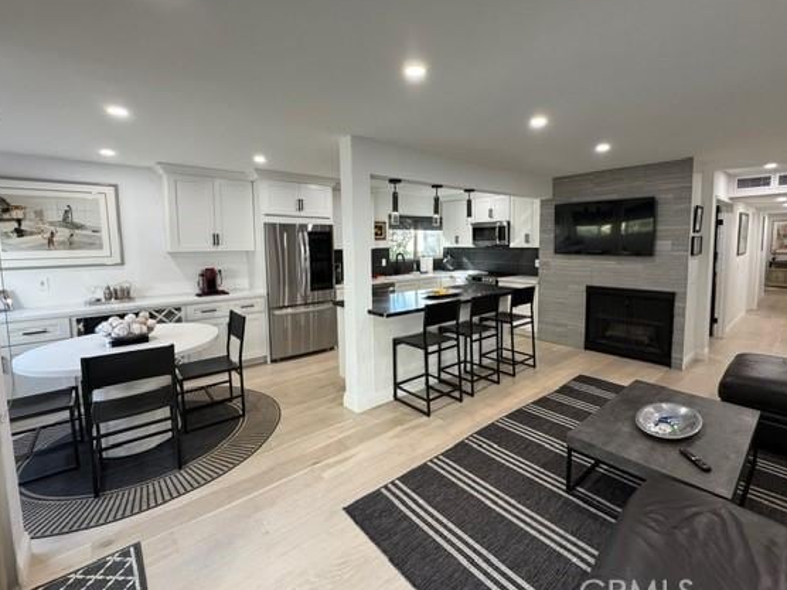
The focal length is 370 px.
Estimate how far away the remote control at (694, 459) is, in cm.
187.5
